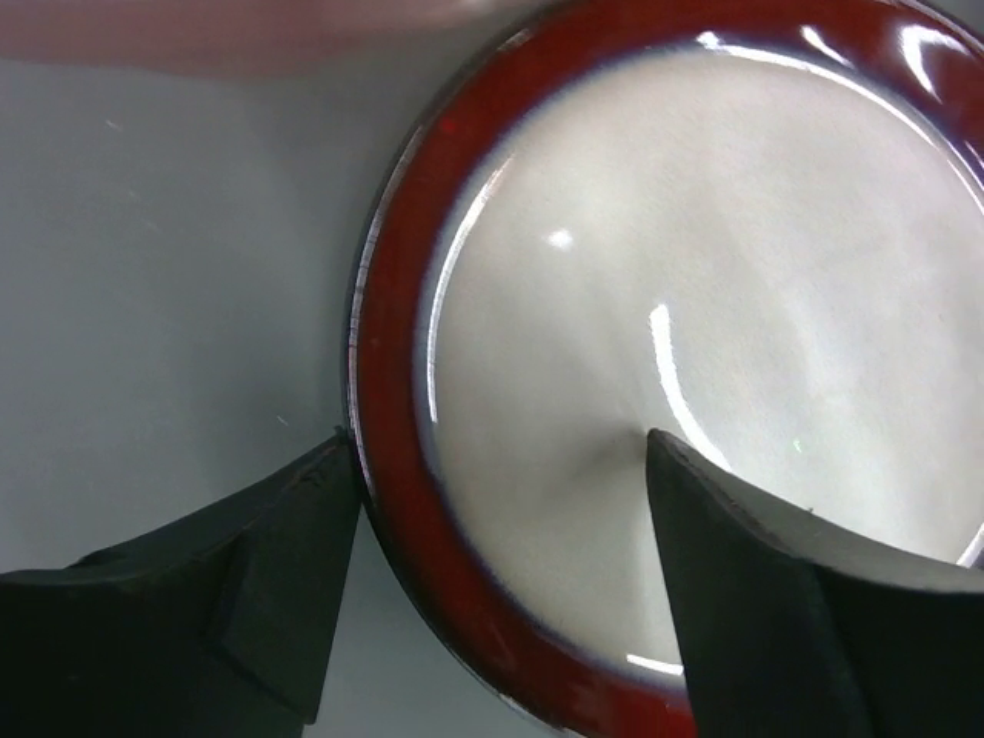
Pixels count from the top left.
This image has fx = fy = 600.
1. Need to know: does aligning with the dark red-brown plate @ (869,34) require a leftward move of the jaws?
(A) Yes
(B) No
B
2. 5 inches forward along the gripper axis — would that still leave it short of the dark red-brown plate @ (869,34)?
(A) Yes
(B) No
B
